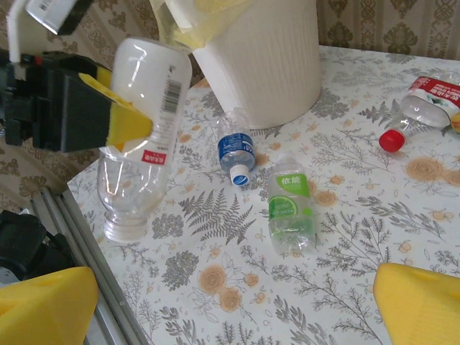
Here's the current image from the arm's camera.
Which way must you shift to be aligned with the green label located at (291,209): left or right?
Should be right.
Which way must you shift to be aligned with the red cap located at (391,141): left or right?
Should be right.
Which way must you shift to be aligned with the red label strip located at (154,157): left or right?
Should be left.
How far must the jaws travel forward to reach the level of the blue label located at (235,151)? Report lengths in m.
About 0.372 m, forward only.
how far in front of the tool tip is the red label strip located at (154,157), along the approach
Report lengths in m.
0.165 m.
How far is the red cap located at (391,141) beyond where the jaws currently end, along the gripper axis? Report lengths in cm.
Close to 31.4 cm.
